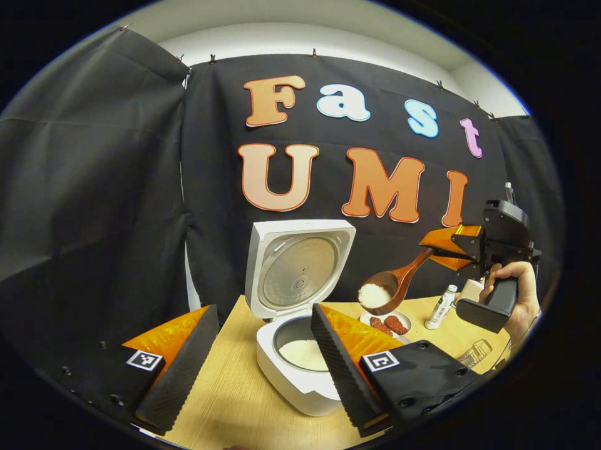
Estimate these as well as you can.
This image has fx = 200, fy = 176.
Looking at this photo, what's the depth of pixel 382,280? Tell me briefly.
The camera's distance to pixel 382,280 comes out to 26.1cm.
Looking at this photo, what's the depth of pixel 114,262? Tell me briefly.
The camera's distance to pixel 114,262 comes out to 40.3cm.
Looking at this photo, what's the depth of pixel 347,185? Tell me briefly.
The camera's distance to pixel 347,185 comes out to 73.2cm.
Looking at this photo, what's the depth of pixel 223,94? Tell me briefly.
The camera's distance to pixel 223,94 comes out to 67.3cm.
